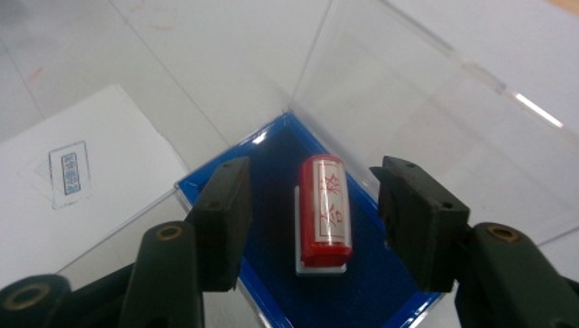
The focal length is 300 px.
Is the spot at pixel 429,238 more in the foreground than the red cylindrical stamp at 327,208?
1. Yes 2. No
1. Yes
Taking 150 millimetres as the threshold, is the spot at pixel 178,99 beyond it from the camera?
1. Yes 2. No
1. Yes
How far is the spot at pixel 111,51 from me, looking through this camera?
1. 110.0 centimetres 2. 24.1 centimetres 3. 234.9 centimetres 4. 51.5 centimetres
2. 24.1 centimetres
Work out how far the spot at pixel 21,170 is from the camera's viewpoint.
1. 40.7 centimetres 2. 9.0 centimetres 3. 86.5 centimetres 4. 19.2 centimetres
4. 19.2 centimetres
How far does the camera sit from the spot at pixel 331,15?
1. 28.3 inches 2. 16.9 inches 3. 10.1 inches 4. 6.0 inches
3. 10.1 inches
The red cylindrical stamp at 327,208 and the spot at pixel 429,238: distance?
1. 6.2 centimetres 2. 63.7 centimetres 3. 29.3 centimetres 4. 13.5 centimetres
1. 6.2 centimetres
